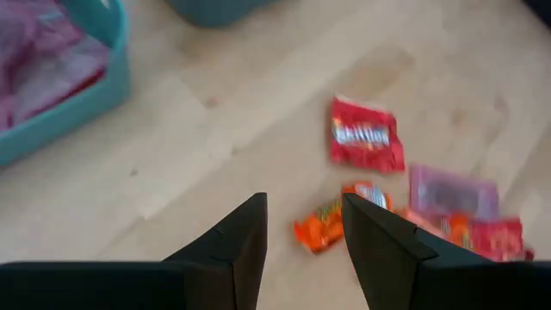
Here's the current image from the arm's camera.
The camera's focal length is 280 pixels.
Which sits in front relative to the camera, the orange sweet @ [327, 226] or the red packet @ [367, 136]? The orange sweet.
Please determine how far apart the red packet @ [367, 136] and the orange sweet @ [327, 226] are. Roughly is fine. 106 millimetres.
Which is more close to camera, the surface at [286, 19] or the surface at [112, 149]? The surface at [112, 149].
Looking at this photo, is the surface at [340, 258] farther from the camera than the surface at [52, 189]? Yep.
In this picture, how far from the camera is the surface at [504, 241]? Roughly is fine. 294 millimetres.
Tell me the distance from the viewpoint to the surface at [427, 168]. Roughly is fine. 306 millimetres.
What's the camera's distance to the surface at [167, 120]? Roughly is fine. 245 millimetres.
